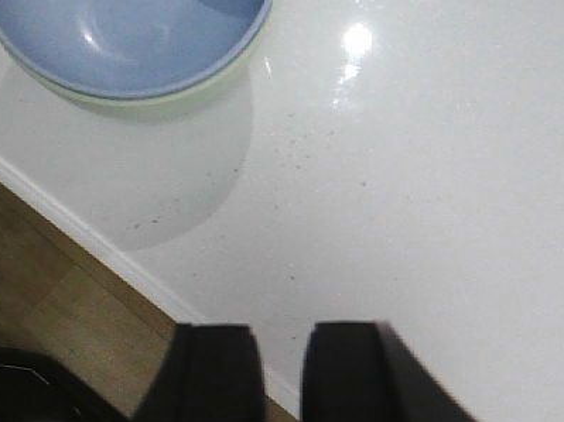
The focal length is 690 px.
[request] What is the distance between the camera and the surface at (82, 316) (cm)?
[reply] 110.9 centimetres.
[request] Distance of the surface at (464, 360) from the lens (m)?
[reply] 0.330 metres.
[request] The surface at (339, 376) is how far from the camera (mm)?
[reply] 100 millimetres.
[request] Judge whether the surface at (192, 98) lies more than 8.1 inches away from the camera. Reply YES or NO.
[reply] YES.
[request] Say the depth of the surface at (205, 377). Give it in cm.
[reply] 9.7 centimetres.
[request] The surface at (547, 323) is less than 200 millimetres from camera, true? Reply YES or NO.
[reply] NO.
